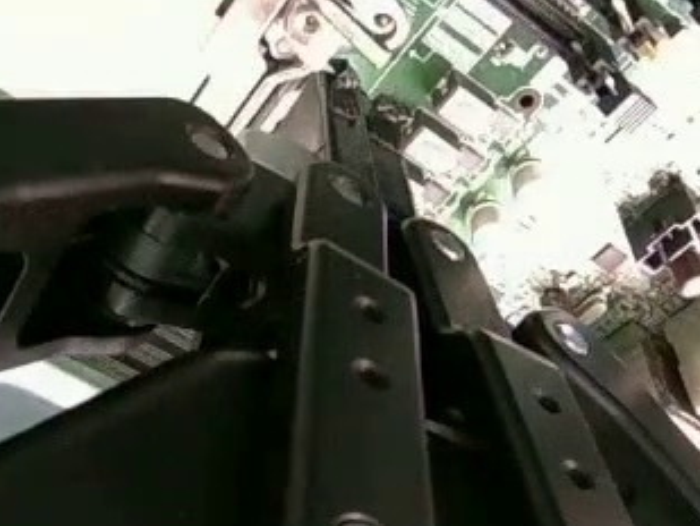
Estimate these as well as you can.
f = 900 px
Guess how far pixel (320,64) is from the lens. Answer: 17.2 cm.
Guess how far pixel (343,148) is from the lens. Answer: 14.7 cm.
Guess how far pixel (540,379) is from the lens. Answer: 10.8 cm.
Guess how far pixel (137,3) is from the lens. Answer: 16.0 cm.
Guess how far pixel (540,211) is from the lens. Answer: 19.6 cm.
Guess how far pixel (200,146) is from the lens. Answer: 11.8 cm.
Depth of pixel (306,187) from the viewer? Answer: 12.5 cm.
Distance, pixel (306,187) to pixel (200,146)? Answer: 1.6 cm.
